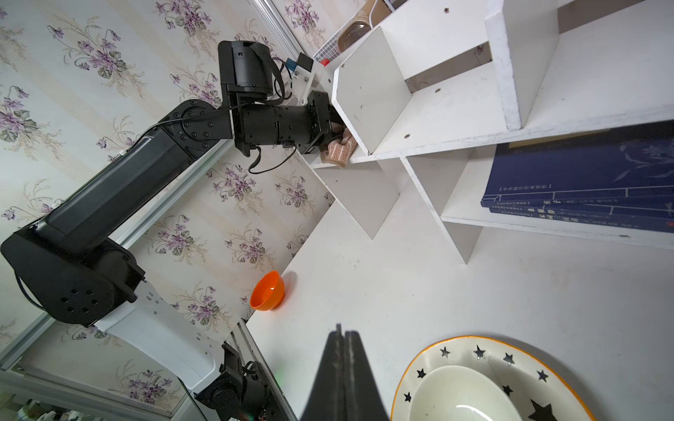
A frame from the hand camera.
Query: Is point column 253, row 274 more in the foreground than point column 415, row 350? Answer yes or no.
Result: no
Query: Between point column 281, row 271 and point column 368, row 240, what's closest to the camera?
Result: point column 368, row 240
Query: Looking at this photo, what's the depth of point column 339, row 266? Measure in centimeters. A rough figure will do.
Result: around 63 cm
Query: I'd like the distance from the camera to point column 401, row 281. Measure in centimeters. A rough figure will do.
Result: around 48 cm
